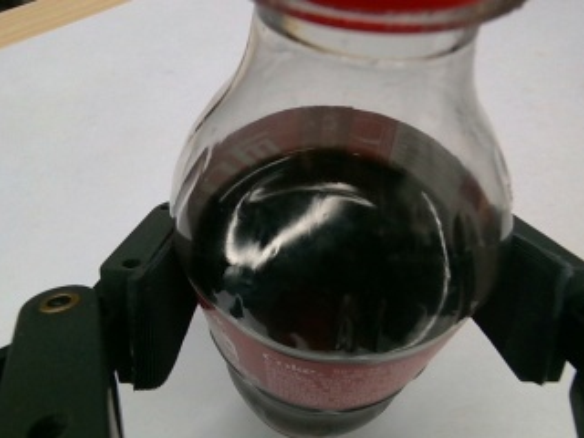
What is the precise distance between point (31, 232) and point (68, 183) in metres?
0.036

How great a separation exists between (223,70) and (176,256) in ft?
0.794

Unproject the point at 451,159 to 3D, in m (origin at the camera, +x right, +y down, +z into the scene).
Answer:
(0.028, -0.010, 0.070)

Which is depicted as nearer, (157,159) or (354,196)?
(354,196)

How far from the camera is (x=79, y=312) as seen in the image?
0.224 ft

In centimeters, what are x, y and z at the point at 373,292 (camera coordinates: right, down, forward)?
(1.4, 1.3, 7.0)

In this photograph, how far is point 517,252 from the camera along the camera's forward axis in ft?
0.281

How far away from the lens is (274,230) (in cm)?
7.0

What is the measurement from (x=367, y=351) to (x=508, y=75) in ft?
0.948

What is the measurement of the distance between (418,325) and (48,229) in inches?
8.78

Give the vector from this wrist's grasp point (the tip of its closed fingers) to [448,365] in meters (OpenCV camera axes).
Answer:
(0.061, 0.066, 0.070)

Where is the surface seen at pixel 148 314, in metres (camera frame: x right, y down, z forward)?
(-0.027, 0.018, 0.076)

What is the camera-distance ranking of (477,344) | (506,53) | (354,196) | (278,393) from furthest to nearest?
(506,53)
(477,344)
(278,393)
(354,196)

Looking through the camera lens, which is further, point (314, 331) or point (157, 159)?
point (157, 159)

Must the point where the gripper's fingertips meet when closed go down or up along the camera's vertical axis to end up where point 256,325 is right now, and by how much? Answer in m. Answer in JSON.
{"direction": "down", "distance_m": 0.017}

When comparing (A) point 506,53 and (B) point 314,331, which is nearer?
(B) point 314,331

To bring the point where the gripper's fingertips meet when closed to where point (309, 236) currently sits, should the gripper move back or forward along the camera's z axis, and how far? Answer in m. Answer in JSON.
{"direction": "back", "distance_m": 0.042}

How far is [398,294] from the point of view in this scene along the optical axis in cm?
7.0

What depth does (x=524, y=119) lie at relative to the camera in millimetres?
263

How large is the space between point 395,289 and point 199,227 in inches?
1.51

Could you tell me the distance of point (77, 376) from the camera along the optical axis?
0.055m

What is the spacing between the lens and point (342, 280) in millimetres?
69

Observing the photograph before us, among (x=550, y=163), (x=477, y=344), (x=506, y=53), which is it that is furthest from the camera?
(x=506, y=53)

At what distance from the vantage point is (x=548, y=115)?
0.265 m

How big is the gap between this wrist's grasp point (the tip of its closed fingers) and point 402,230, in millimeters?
43

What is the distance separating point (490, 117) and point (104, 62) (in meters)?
0.285

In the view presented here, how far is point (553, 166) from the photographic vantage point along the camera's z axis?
242mm
